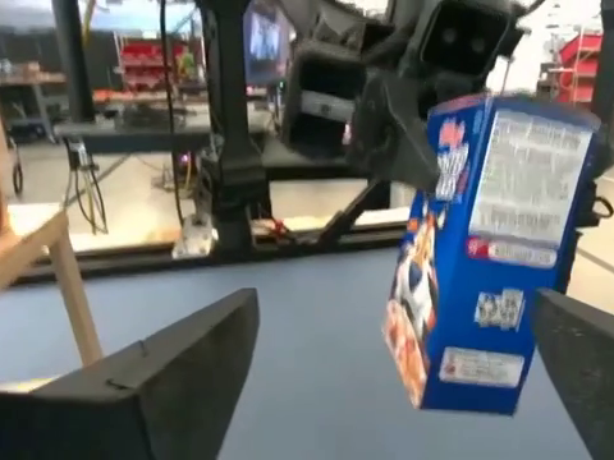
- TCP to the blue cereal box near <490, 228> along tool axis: 0.041m
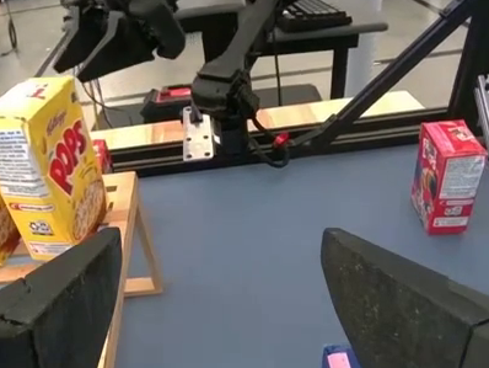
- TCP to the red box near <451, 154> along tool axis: 0.304m
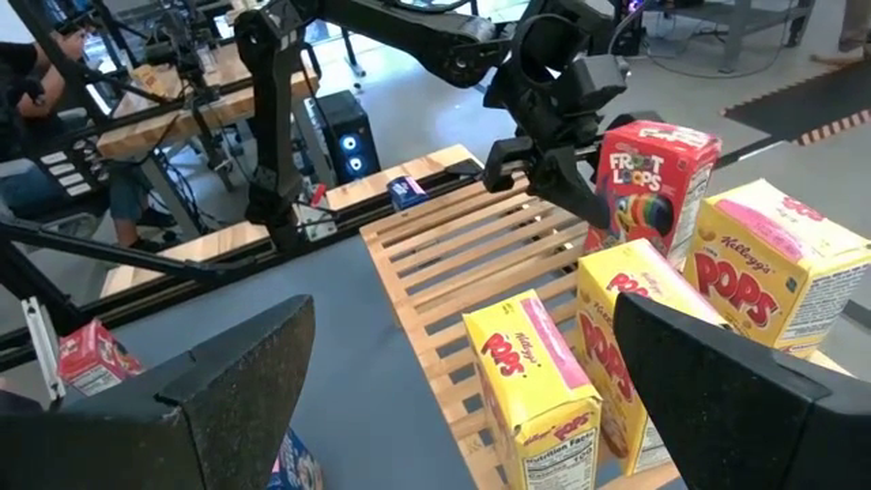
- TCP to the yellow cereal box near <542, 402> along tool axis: 0.057m
